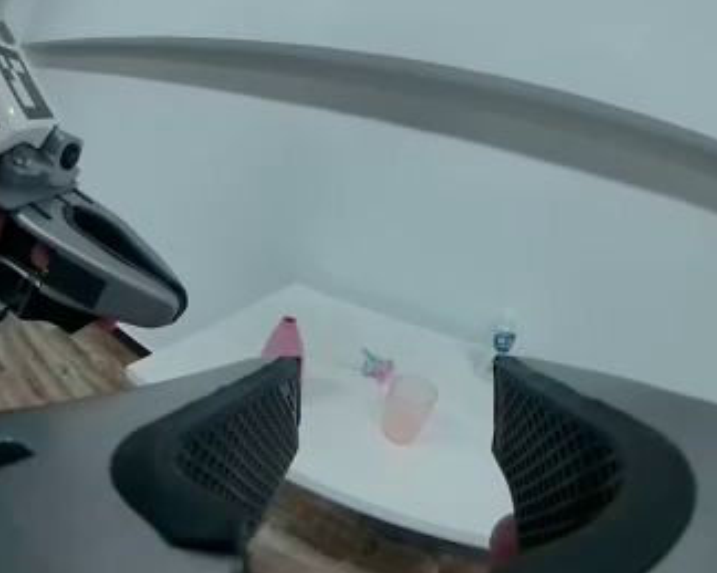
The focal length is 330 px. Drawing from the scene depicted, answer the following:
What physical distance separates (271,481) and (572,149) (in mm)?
994

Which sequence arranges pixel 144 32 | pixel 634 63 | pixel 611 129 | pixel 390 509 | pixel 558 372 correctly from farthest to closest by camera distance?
pixel 144 32
pixel 611 129
pixel 634 63
pixel 390 509
pixel 558 372

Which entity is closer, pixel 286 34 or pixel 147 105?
pixel 286 34

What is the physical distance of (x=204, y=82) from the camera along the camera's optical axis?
114.2 centimetres

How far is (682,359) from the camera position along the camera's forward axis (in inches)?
30.76

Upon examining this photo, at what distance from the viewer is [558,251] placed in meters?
0.844

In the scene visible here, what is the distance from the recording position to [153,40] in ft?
3.529

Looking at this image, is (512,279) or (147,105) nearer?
(512,279)

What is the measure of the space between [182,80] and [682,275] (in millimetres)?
1959

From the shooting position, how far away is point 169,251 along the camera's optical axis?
1391 mm

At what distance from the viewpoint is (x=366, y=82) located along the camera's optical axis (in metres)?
0.917

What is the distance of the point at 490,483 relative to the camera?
506 mm

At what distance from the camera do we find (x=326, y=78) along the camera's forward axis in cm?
95.9

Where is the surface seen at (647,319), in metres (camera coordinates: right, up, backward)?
(0.825, -0.144, -0.796)

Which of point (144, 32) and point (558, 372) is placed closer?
point (558, 372)

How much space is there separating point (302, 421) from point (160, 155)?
51.80 inches

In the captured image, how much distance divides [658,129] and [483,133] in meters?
0.488

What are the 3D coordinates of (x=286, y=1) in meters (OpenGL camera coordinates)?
(-0.251, 0.856, -0.789)

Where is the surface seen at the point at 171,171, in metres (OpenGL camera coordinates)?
(-0.810, 0.451, -1.296)

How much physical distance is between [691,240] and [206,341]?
4.173 feet

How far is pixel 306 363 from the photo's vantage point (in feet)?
2.382

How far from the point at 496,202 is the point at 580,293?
14.21 inches

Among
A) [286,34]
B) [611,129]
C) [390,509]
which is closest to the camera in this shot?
[390,509]
